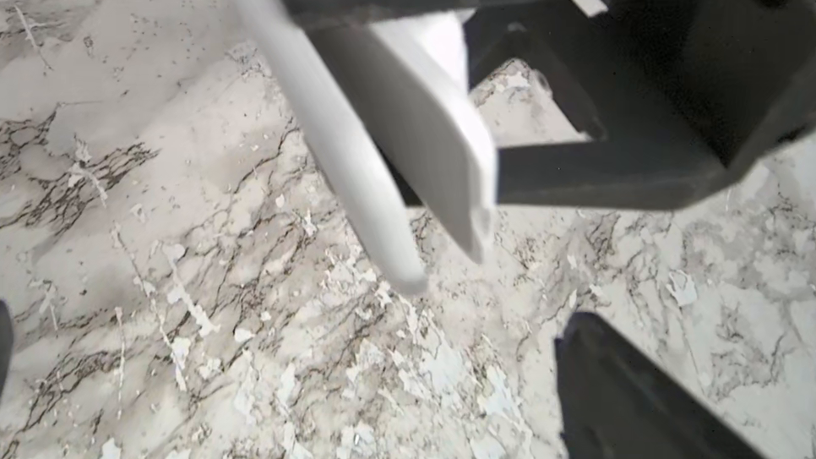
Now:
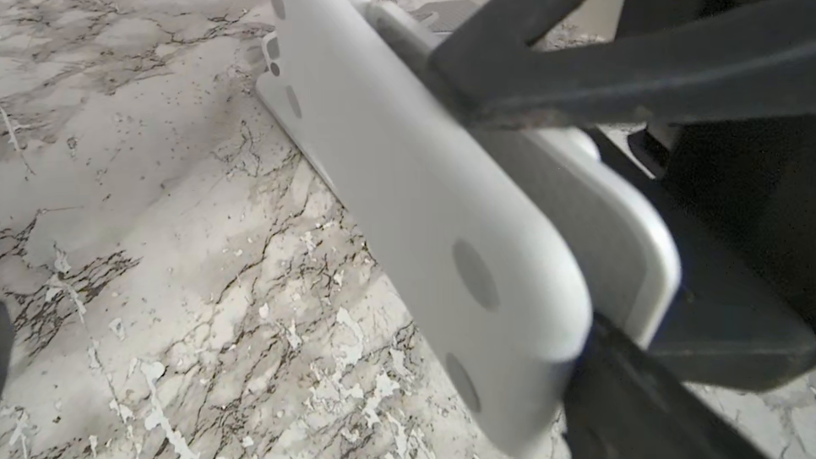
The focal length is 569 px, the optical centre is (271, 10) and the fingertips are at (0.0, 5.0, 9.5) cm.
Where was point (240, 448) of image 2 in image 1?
[258, 322]
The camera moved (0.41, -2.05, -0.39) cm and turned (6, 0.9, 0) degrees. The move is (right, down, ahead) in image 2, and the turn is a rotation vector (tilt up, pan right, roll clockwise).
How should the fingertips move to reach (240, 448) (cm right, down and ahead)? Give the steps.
In image 1: (258, 322)
Lens distortion: small, but non-square pixels can throw off triangulation
Depth ≈ 26.1 cm
Right of the camera ≈ -1.5 cm
Down from the camera ≈ 18.8 cm
Offset = (right, down, depth) - fingertips = (-1.5, 18.8, 26.1) - (0.0, 5.0, 9.5) = (-1.5, 13.8, 16.6) cm
Between the fingers? no
